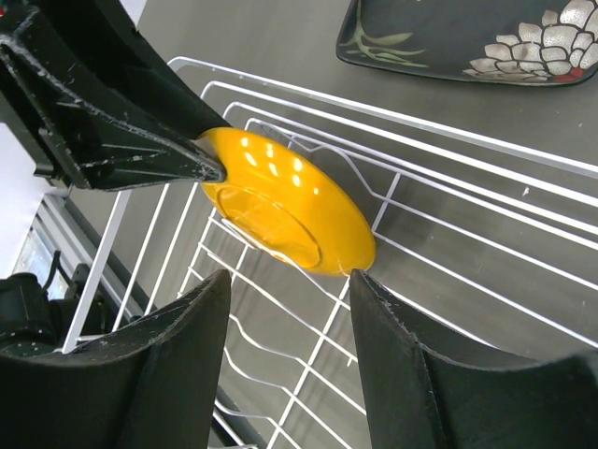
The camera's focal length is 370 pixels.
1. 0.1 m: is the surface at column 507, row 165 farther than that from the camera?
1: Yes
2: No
1
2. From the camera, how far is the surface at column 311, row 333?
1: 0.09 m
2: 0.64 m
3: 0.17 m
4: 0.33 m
4
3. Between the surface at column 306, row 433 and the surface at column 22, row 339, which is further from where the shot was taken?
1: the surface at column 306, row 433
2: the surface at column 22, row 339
2
